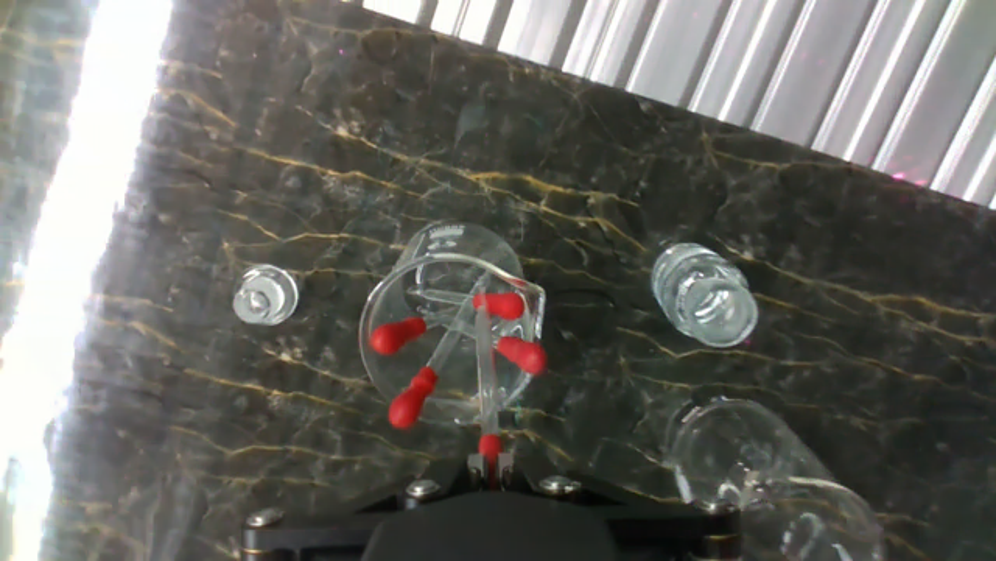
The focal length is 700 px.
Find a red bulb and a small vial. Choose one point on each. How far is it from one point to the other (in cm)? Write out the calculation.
Red bulb: at (523, 352), depth ≈ 32.0 cm
Small vial: at (265, 303), depth ≈ 42.6 cm
Gap in the image plane ≈ 15.4 cm
Depth gap = 42.6 − 32.0 = 10.6 cm
Distance = √(gap in the image plane² + depth gap²) = √(15.4² + 10.6²) = 18.7 cm
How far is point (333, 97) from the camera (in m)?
0.412
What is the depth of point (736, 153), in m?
0.421
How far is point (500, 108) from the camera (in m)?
0.414
